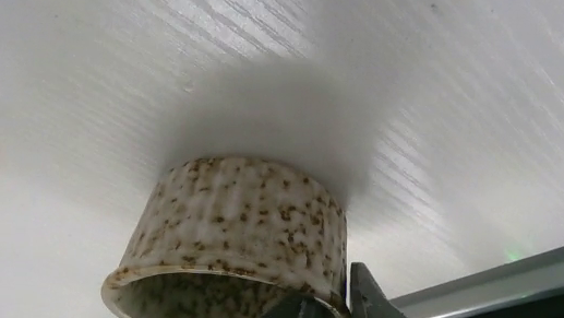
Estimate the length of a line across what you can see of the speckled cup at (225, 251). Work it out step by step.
Actual size ≈ 6.0 cm
Opposite edges: (126, 251), (345, 251)
Apparent size = 345 − 126 = 219 px
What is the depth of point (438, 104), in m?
0.105
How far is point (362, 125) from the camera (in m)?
0.112
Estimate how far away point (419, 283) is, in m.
0.192
